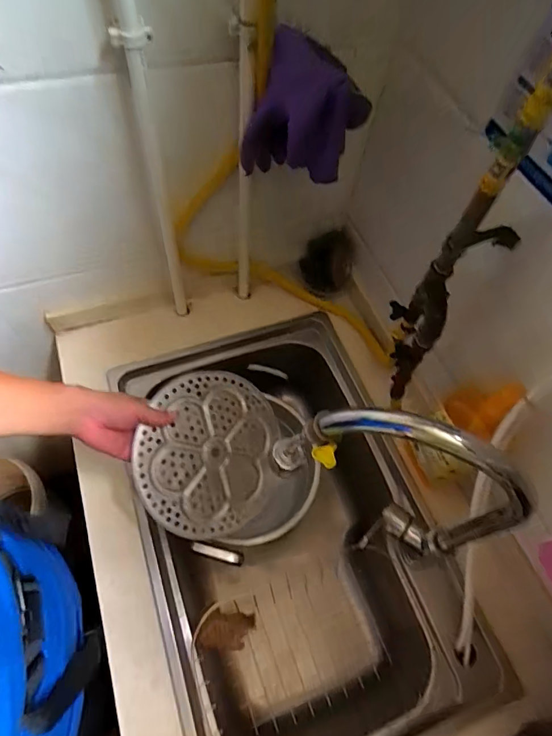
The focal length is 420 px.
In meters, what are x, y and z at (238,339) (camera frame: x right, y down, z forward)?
(-0.073, -0.054, 0.808)

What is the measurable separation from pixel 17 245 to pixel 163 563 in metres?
0.543

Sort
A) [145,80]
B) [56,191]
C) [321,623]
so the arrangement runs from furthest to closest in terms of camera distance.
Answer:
1. [321,623]
2. [56,191]
3. [145,80]

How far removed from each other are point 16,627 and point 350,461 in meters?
0.545

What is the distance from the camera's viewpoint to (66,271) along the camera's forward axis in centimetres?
72.3

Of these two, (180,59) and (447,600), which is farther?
(447,600)

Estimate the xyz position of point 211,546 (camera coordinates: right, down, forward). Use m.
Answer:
(-0.096, 0.265, 0.621)

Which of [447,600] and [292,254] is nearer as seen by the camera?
[447,600]

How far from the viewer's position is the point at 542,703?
546mm

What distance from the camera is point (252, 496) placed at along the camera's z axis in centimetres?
66.3

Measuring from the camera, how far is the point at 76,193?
61.9cm

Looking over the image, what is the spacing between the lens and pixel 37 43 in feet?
1.476

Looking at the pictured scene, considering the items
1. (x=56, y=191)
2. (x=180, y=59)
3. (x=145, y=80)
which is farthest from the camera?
(x=56, y=191)

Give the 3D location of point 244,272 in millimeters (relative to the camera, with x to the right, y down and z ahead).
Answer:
(-59, -177, 782)

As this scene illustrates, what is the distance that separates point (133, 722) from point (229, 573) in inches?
10.52

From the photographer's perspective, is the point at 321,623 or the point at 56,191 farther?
the point at 321,623

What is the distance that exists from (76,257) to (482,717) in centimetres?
90.4

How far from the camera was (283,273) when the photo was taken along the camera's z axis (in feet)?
2.732

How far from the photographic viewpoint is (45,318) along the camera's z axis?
0.756 metres

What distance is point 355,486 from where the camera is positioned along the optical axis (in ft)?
2.501

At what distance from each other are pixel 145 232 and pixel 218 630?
0.650m

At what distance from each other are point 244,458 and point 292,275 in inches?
14.95

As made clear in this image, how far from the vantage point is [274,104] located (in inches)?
18.27
